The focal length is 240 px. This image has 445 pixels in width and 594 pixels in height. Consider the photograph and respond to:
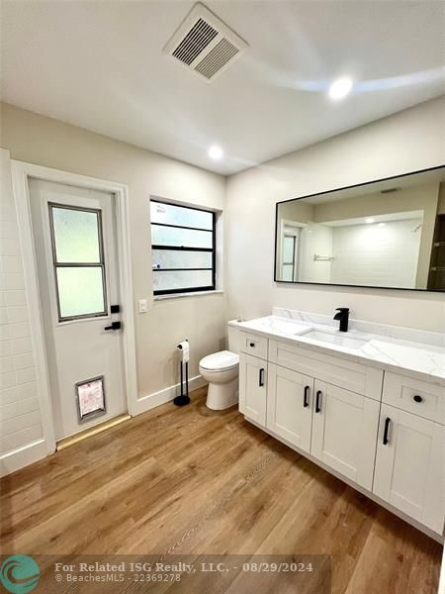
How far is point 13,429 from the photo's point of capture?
171 cm

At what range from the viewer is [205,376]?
7.89ft

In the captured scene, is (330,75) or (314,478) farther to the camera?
(314,478)

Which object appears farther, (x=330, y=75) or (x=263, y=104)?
(x=263, y=104)

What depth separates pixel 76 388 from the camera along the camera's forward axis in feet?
6.72

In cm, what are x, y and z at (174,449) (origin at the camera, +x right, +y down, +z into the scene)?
(-39, 123, 194)

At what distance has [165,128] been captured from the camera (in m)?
1.86

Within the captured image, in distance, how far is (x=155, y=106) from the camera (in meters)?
1.61

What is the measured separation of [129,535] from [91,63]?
8.37 feet

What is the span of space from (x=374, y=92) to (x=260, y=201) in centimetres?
122

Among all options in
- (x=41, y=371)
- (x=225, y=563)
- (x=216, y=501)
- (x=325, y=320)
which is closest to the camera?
(x=225, y=563)

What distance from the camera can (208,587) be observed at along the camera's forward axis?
1.12 m

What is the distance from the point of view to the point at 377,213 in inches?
71.5

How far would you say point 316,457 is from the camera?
1709mm

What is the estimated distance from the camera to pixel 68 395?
6.60 feet

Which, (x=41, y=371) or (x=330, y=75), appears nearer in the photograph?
(x=330, y=75)

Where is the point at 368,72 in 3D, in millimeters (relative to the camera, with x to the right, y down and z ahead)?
(803, -1233, 1321)

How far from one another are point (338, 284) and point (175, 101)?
5.90 feet

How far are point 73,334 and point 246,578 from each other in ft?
6.24

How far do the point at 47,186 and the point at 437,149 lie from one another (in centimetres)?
269

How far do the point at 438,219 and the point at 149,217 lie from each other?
7.32 feet

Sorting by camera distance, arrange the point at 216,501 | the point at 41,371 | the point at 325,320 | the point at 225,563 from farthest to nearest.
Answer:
1. the point at 325,320
2. the point at 41,371
3. the point at 216,501
4. the point at 225,563

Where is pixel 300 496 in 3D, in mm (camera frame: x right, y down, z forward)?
(501, 1285, 1548)
